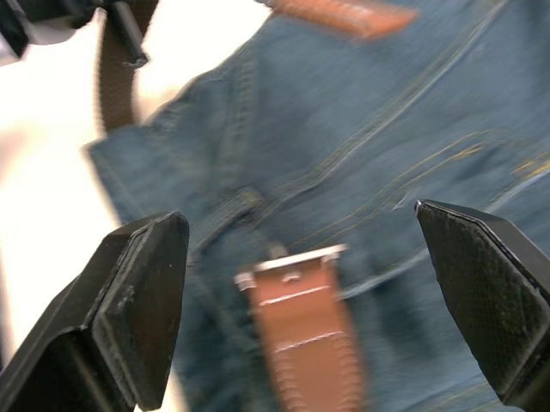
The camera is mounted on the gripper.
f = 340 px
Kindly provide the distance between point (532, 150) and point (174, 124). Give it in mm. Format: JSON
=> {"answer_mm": 211}
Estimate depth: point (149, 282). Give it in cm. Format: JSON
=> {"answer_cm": 6.8}
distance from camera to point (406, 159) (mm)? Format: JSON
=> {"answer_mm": 188}
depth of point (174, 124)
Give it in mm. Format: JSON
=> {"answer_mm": 236}
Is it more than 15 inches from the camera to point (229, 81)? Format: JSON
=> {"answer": false}
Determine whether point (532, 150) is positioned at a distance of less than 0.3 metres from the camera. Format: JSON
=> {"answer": true}
